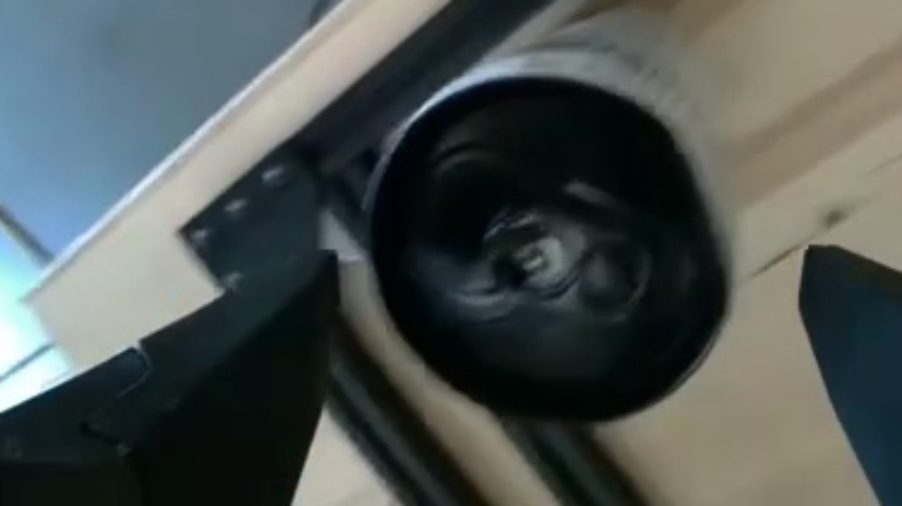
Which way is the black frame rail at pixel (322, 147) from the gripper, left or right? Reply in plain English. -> To bring the tool in line with the black frame rail at pixel (322, 147), nudge it left.
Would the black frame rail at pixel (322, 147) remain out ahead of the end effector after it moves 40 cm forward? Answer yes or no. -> No
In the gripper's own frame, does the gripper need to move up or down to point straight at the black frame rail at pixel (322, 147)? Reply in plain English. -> To aim directly at the black frame rail at pixel (322, 147), the end effector must shift, in its own frame, down.
